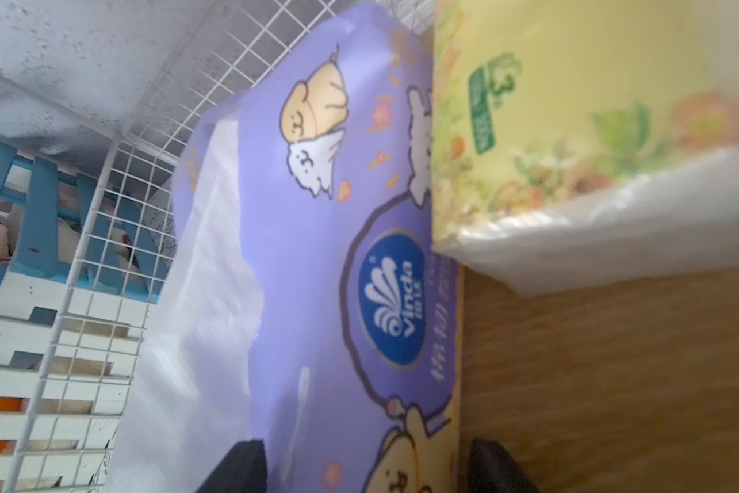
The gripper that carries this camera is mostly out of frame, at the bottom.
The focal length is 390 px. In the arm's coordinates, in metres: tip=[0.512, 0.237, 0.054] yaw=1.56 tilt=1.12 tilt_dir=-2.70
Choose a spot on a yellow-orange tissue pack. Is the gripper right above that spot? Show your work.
Yellow-orange tissue pack: at (678, 112)
Spot straight below the gripper: (368, 466)
Offset right in the picture: about 0.078 m
Offset up in the picture: about 0.039 m
Picture right, in the arm's axes = (cos(yaw), sin(yaw)) = (cos(1.56), sin(1.56)) = (0.011, 1.000)
Picture up, in the arm's axes = (-sin(yaw), cos(yaw)) = (-1.000, 0.011)
Move = offset right * picture right + offset up * picture up = 0.078 * (0.011, 1.000) + 0.039 * (-1.000, 0.011) = (-0.038, 0.078) m
Target = tip + move = (0.512, 0.237) + (-0.038, 0.078) = (0.474, 0.315) m
Length of the move = sqrt((-0.038)^2 + 0.078^2) = 0.087 m
Lined up (within 0.02 m)? 0.087 >= 0.02, so no
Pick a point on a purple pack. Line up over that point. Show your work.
Purple pack: at (353, 359)
Spot straight below the gripper: (368, 466)
Offset right in the picture: about 0.014 m, after correcting for the viewing angle (in raw pixels, the point is left of the landing spot)
Offset up in the picture: about 0.019 m
Picture right, in the arm's axes = (cos(yaw), sin(yaw)) = (cos(1.56), sin(1.56)) = (0.011, 1.000)
Picture up, in the arm's axes = (-sin(yaw), cos(yaw)) = (-1.000, 0.011)
Move = offset right * picture right + offset up * picture up = 0.014 * (0.011, 1.000) + 0.019 * (-1.000, 0.011) = (-0.019, 0.014) m
Target = tip + move = (0.512, 0.237) + (-0.019, 0.014) = (0.493, 0.251) m
Length of the move = sqrt((-0.019)^2 + 0.014^2) = 0.024 m
Lined up already (within 0.02 m)? 0.024 >= 0.02, so no
